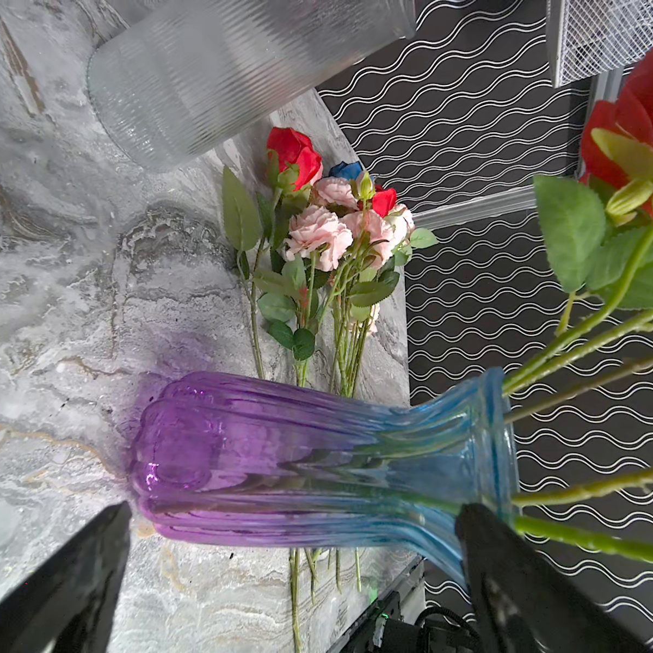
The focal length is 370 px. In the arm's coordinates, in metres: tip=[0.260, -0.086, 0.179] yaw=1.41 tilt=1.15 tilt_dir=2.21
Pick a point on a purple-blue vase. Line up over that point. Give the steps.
Purple-blue vase: at (322, 488)
Spot straight below the gripper: (0, 463)
Gap right in the image ≈ 0.089 m
Gap up in the image ≈ -0.012 m
Image right, in the arm's axes = (cos(yaw), sin(yaw)) = (cos(1.41), sin(1.41)) = (0.160, 0.987)
Image up, in the arm's axes = (-sin(yaw), cos(yaw)) = (-0.987, 0.160)
Move = gap right × image right + gap up × image up = 0.089 × (0.160, 0.987) + (-0.012) × (-0.987, 0.160) = (0.026, 0.086) m
Goal = tip + move = (0.260, -0.086) + (0.026, 0.086) = (0.286, 0.000) m
Length of the move = √(0.026² + 0.086²) = 0.090 m
Lined up to begin with (within 0.02 m)? 0.090 ≥ 0.02, so no
